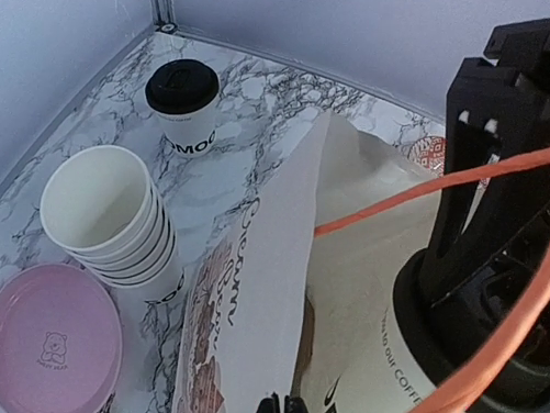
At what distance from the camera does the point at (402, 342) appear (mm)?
117

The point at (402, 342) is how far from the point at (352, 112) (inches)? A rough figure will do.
19

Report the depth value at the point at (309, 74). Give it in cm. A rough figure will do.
60

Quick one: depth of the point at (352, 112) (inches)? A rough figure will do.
22

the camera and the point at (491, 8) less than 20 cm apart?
No.

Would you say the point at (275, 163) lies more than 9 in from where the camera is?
Yes.

